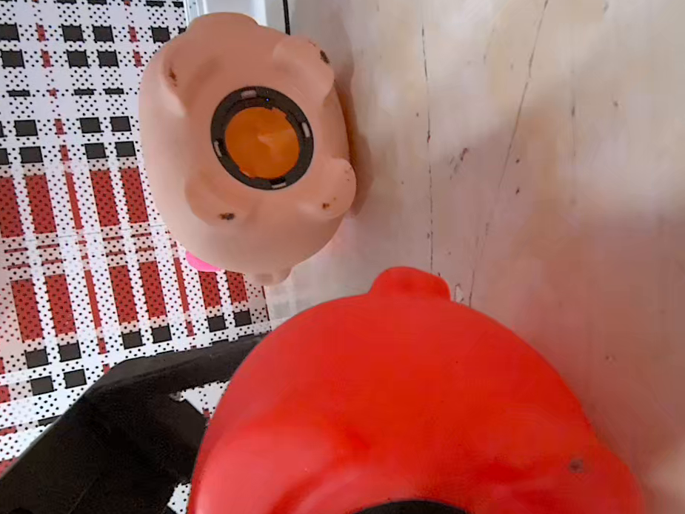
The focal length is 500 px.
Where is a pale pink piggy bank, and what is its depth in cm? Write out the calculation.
Pixel: (242, 116)
Endpoints: (145, 166), (346, 130)
Apparent span = √((346 − 145)² + (166 − 130)²) = 204 px
True span ≈ 9.3 cm
Distance from the camera = focal length × true span ÷ apparent span = 500 × 9.3 ÷ 204 = 22.8 cm
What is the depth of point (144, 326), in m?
0.652
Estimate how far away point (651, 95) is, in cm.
10.4
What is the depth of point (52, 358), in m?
0.615
